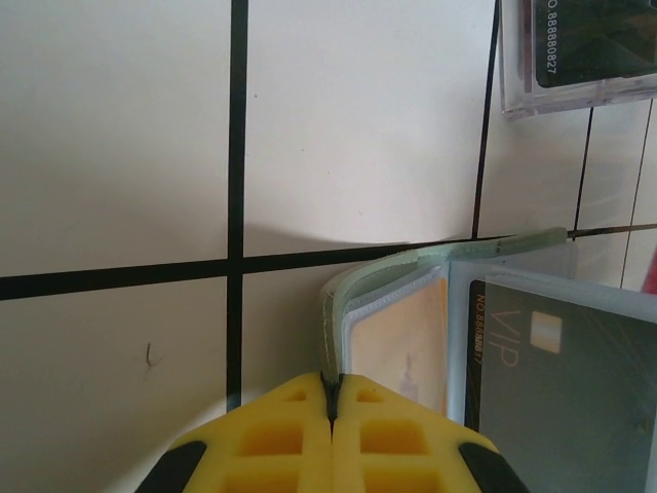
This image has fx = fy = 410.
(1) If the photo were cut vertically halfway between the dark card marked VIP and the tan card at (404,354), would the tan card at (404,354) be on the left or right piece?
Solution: Left
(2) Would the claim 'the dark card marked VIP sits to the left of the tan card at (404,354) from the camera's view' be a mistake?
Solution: Yes
